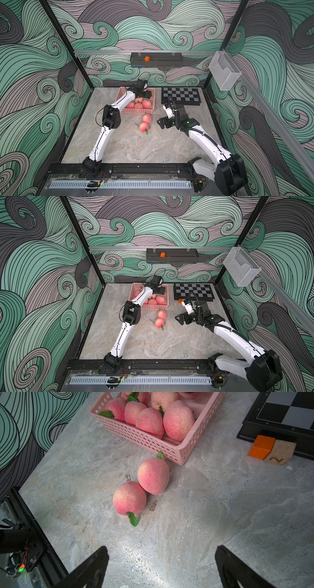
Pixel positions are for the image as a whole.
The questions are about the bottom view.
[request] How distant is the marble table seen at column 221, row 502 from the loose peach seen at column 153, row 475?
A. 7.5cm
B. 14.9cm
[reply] B.
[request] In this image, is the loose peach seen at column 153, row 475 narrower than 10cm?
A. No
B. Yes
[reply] B.
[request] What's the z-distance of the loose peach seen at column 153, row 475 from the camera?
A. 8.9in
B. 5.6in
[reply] A.
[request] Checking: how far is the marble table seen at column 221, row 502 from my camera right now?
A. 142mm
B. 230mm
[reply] B.
